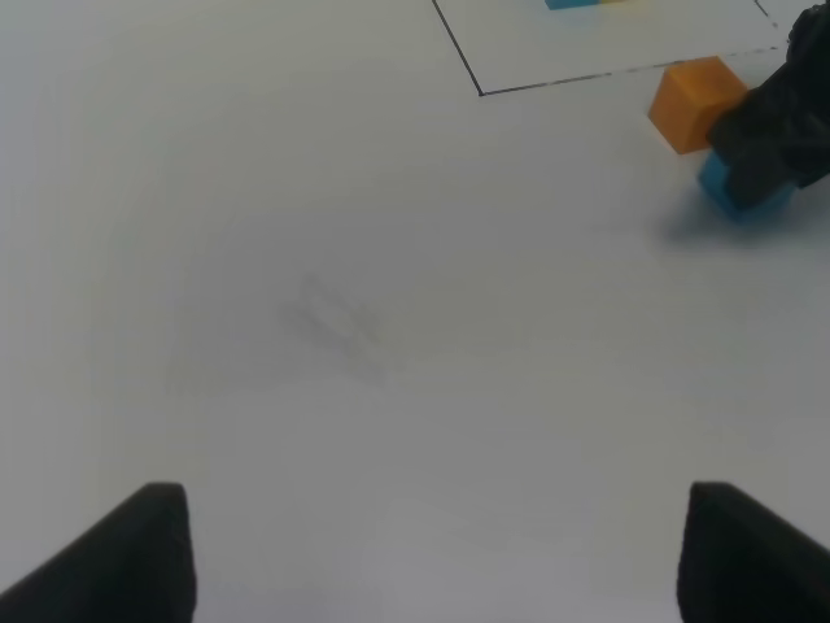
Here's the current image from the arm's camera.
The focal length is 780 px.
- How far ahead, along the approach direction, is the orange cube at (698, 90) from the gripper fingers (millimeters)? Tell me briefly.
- 389 mm more.
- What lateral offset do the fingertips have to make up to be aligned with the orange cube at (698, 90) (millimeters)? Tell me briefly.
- From here, 165 mm to the right.
